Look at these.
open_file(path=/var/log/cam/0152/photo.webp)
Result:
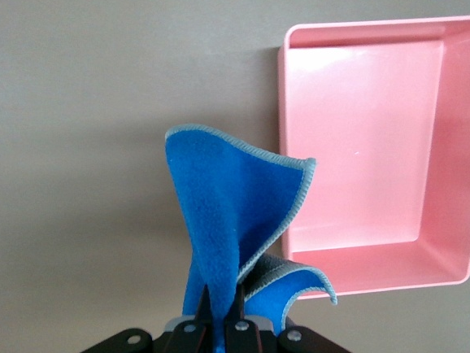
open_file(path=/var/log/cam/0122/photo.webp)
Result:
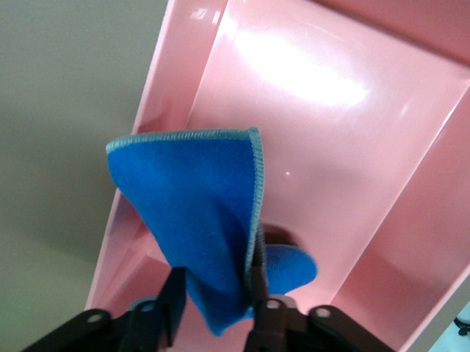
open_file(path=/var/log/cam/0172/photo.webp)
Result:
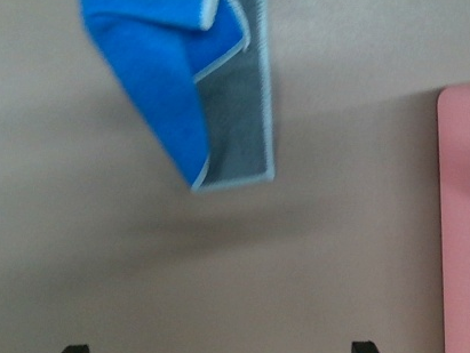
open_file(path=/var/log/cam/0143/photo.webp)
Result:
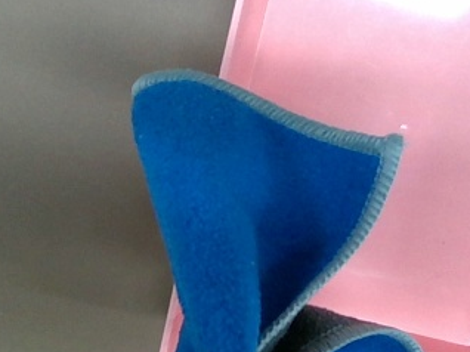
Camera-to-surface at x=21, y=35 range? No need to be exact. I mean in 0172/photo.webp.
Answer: Approximately 329 millimeters.
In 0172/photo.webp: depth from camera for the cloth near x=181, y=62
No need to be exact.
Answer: Approximately 303 millimeters.
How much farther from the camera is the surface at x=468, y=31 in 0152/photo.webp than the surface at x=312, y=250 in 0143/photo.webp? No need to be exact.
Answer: 185 millimeters.
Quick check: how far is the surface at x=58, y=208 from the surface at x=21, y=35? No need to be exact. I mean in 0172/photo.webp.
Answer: Approximately 134 millimeters.
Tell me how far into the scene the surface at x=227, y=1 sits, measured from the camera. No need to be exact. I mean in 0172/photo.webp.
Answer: Approximately 310 millimeters.
